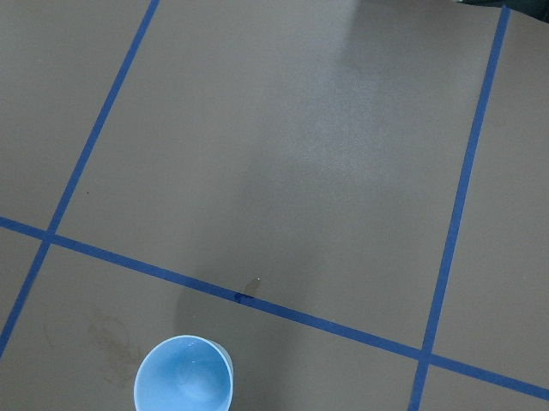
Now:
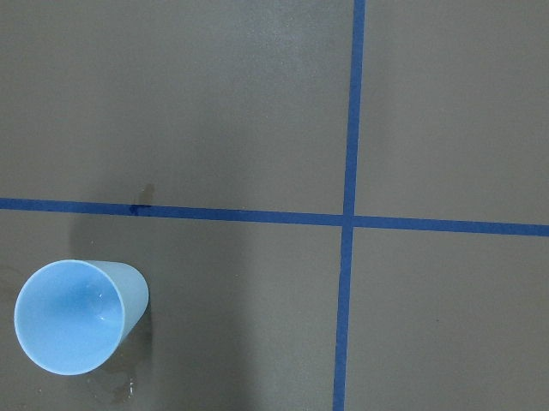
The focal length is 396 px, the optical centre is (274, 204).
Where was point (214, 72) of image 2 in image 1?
[333, 198]
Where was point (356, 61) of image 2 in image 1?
[455, 218]
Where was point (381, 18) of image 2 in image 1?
[482, 188]
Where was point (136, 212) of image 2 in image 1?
[239, 300]
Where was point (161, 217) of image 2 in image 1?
[260, 310]
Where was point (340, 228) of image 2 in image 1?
[416, 361]
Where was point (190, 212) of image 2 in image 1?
[285, 312]
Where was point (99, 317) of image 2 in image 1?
[180, 388]
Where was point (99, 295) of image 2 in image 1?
[186, 367]
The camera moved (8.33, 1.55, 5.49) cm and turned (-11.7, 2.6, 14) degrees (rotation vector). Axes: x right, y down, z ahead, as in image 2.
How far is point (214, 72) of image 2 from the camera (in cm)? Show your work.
Same point in image 1: (333, 198)
Lens distortion: small
Without the rotation = (333, 198) rotated by (11.7, -2.6, -14) degrees = (303, 104)
Parallax in x = 303 - 214 = 89 px
Pixels from centre = 303 - 274 = 29 px
Depth = (focal length · move right - pixels from centre · move ahead) / parallax = (396 · 8.33 - 29 · 5.49) / 89 = (3298.68 - 159.21) / 89 = 3139.47 / 89 = 35.3 cm
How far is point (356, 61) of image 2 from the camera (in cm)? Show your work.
Same point in image 1: (455, 218)
Lens distortion: small
Without the rotation = (455, 218) rotated by (11.7, -2.6, -14) degrees = (426, 95)
Parallax in x = 426 - 356 = 70 px
Pixels from centre = 426 - 274 = 152 px
Depth = (focal length · move right - pixels from centre · move ahead) / parallax = (396 · 8.33 - 152 · 5.49) / 70 = (3298.68 - 834.48) / 70 = 2464.2 / 70 = 35.2 cm
